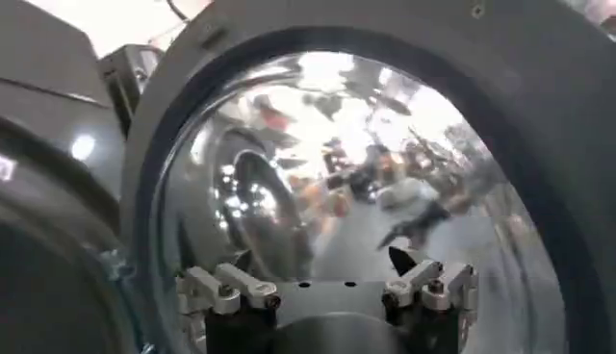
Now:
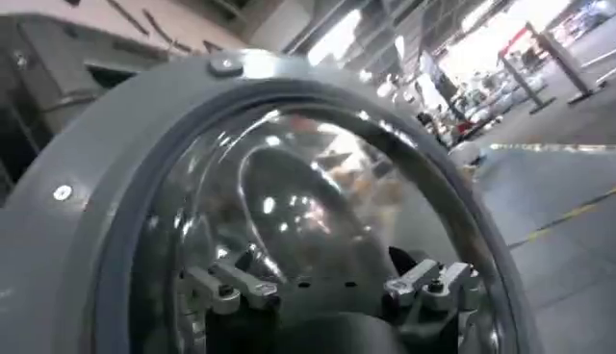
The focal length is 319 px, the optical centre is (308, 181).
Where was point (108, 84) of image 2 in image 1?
hidden
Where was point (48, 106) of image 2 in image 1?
[138, 106]
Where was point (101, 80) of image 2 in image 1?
hidden
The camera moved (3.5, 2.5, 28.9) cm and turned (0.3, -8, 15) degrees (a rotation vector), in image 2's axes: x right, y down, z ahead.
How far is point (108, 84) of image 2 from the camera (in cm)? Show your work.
In image 1: hidden, so can't triangulate
Depth by eye ≈ 44.2 cm
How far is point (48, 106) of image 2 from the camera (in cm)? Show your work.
In image 1: (138, 106)
Lens distortion: small
With the camera's turn undone = (138, 106) rotated by (-0.3, 8, -15) degrees = (179, 150)
Disparity in x = 179 - 48 = 131 px
Pixels from centre = 179 - 308 = -129 px
Depth = (focal length * move right - pixels from centre * move ahead) / disparity = (319 * 3.5 - (-129) * 28.9) / 131 = (1116.5 - (-3728.1)) / 131 = 4844.6 / 131 = 37.0 cm
